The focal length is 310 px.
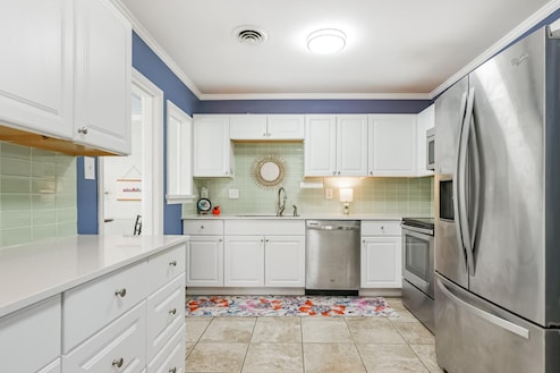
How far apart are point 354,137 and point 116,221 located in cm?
339

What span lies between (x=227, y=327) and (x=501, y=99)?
2.54m

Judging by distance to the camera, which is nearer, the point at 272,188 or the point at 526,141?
the point at 526,141

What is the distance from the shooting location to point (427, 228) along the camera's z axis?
273 centimetres

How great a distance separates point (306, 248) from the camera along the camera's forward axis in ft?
11.6

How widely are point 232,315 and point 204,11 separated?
8.38 ft

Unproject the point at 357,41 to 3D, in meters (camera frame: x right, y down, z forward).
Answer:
(0.65, -1.20, 2.64)

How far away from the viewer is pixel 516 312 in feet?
4.19

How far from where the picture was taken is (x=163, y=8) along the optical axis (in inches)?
89.1

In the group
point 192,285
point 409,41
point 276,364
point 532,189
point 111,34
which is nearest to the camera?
point 532,189

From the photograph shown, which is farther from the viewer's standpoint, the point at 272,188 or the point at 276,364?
the point at 272,188

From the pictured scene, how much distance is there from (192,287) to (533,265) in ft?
10.6

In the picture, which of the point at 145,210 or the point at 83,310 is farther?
the point at 145,210

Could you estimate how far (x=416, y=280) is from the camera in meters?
2.96

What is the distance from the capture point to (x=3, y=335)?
27.3 inches

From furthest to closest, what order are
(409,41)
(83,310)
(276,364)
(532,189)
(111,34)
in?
(409,41) → (276,364) → (111,34) → (532,189) → (83,310)

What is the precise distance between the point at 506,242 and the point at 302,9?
190 cm

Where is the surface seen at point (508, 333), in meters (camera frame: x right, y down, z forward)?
(1.01, 0.65, 1.32)

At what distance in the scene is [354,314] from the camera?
2975 mm

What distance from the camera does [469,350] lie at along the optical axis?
62.4 inches

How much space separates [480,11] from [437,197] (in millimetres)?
1369

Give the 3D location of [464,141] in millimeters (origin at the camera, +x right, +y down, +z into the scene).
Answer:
(923, -225, 1545)

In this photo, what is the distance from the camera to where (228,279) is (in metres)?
3.53
